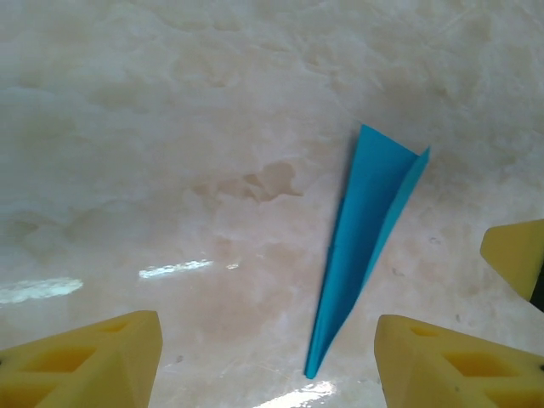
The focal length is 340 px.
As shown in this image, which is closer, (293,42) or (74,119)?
(74,119)

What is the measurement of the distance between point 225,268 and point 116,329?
0.438 feet

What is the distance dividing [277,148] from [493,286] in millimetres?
254

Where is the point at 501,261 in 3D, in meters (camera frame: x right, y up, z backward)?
(0.096, -0.022, -0.135)

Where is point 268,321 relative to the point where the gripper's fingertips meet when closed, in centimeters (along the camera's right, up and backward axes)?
(0.0, -4.1, -12.5)

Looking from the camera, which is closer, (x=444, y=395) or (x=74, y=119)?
(x=444, y=395)

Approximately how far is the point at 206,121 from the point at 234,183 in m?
0.04

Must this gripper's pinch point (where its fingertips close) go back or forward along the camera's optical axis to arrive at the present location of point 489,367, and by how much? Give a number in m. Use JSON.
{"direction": "back", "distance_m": 0.024}

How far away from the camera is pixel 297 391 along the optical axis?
21.9cm

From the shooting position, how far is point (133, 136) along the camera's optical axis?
0.656ft

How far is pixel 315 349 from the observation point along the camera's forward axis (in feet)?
0.75

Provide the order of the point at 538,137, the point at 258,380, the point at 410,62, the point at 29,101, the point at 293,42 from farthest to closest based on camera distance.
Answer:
the point at 538,137, the point at 410,62, the point at 293,42, the point at 258,380, the point at 29,101

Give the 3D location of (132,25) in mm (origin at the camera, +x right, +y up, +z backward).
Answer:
(-85, 115, -210)

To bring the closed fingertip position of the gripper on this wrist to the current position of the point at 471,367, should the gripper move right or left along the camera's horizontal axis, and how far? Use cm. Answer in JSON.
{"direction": "right", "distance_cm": 4.4}

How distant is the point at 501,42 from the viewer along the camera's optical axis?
0.40 meters

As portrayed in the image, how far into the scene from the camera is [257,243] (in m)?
0.22

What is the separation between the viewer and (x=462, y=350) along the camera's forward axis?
0.07 metres

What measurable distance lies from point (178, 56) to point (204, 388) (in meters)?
0.21

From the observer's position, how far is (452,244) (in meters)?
0.30

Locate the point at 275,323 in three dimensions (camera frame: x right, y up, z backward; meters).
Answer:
(0.006, -0.077, -0.221)

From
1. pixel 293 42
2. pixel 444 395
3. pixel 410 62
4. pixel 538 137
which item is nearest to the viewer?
pixel 444 395

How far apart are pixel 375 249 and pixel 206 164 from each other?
0.482 feet

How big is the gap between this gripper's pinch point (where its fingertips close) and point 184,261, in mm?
119

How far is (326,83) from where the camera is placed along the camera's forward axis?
270mm

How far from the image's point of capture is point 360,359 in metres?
0.24

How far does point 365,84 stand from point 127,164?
0.679 feet

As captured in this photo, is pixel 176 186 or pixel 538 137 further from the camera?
pixel 538 137
